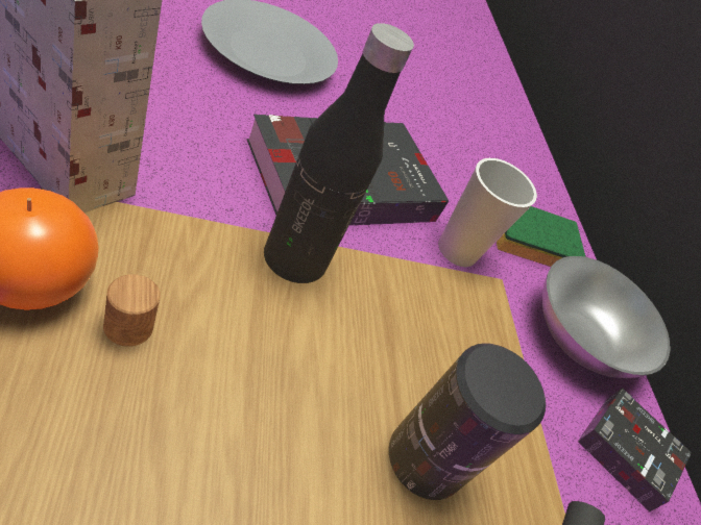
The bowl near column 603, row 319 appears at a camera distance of 65.3 cm.
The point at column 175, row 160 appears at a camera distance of 59.4 cm.
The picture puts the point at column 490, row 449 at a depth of 38.9 cm.
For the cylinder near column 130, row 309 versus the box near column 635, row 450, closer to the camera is the cylinder.
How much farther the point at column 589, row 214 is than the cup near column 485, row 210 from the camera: 32.7 cm.
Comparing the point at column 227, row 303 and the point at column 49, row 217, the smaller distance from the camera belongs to the point at column 49, row 217.
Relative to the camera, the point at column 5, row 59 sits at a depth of 46.9 cm.
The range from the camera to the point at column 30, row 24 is 42.1 cm.
